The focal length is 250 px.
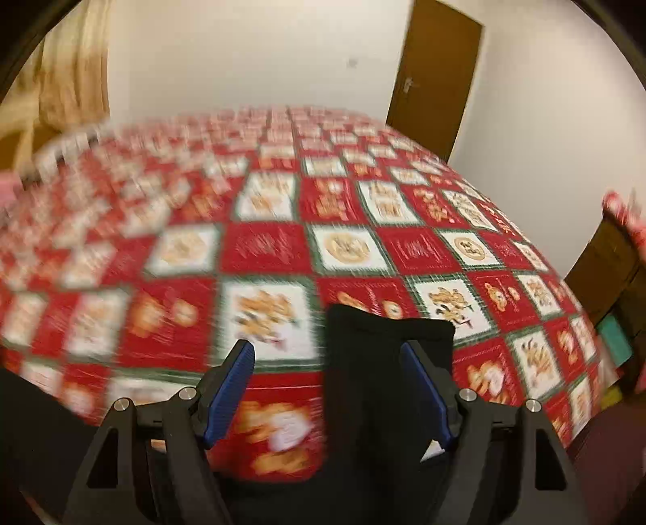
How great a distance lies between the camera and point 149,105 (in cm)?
129.9

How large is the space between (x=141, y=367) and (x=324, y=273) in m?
0.197

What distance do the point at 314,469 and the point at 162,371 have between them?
0.134 metres

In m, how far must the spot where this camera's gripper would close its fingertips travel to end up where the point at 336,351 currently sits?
0.069

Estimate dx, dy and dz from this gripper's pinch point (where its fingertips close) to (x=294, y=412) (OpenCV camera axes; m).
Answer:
(-0.023, 0.059, 0.027)

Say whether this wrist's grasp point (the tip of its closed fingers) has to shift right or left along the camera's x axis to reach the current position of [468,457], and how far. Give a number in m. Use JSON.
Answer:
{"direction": "right", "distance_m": 0.037}

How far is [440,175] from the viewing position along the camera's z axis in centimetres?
55.2

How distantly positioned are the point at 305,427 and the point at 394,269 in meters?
0.194

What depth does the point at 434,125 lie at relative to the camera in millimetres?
2079

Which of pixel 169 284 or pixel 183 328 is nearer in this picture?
pixel 183 328

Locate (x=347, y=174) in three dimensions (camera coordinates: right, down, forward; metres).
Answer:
(0.043, -0.201, 0.451)

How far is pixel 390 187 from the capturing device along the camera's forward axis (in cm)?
44.0

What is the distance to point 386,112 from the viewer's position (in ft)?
6.452

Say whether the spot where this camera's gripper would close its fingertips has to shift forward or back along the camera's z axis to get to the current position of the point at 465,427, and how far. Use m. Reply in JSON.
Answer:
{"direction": "back", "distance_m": 0.073}

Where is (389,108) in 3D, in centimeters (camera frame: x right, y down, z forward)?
(61.8, -163.7, 193.8)

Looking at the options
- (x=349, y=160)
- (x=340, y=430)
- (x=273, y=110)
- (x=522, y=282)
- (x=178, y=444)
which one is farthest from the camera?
(x=273, y=110)

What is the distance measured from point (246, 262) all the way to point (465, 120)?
116.30 inches

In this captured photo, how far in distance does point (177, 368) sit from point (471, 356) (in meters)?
0.263

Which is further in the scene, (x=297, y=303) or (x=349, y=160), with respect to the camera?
(x=349, y=160)

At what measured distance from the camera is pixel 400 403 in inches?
6.63

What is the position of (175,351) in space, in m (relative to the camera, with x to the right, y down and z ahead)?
(-0.121, 0.059, 0.168)

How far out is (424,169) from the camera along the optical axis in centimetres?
56.3

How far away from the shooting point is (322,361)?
187 mm

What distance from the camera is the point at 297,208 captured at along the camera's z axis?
34.0 centimetres

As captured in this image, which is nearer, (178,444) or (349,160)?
(178,444)

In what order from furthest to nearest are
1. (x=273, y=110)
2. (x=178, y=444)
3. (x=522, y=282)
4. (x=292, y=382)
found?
(x=273, y=110) → (x=522, y=282) → (x=292, y=382) → (x=178, y=444)

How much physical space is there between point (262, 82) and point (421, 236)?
2084 millimetres
